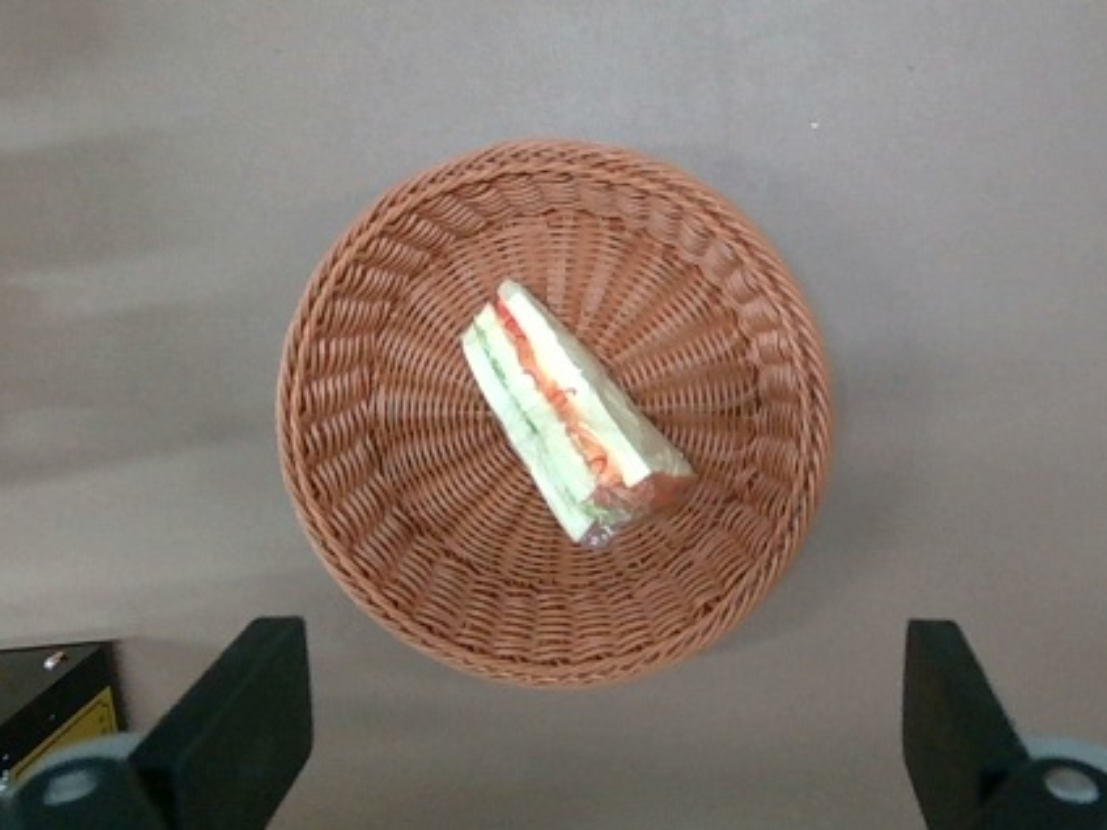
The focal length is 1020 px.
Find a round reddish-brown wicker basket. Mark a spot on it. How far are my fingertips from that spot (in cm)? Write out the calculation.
Where the fingertips would meet: at (614, 635), depth: about 16.3 cm
Round reddish-brown wicker basket: at (367, 454), depth: about 57.6 cm
Ahead = object depth - fingertip depth = 57.6 - 16.3 = 41.3 cm
Right of the fingertips: about -17.1 cm
Down from the fingertips: about 3.0 cm
Total distance = sqrt(ahead^2 + right^2 + down^2) = sqrt(41.3^2 + (-17.1)^2 + 3.0^2) = 44.8 cm
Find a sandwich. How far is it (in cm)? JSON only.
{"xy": [574, 412], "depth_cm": 49.1}
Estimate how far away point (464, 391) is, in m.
0.574
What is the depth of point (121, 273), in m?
0.580
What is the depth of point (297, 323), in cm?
53.0
